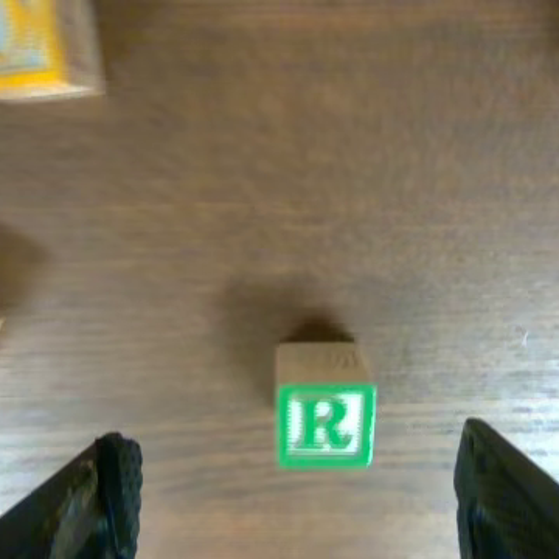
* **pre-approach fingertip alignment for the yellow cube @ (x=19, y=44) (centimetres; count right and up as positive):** (-6.5, 7.0)
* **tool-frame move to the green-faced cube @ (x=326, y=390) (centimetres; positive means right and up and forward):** (1.5, -2.6, 5.4)
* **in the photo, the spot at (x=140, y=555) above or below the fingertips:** below
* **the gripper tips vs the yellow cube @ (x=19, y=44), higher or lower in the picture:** lower
